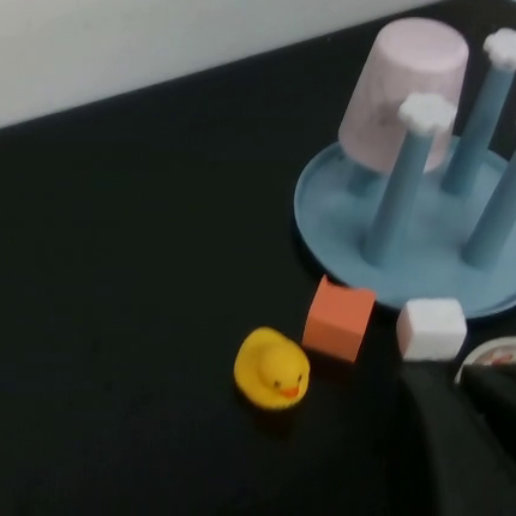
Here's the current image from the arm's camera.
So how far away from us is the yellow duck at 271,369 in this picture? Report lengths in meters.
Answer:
Estimated at 0.452 m.
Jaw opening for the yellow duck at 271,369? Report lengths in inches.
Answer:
Roughly 1.9 in.
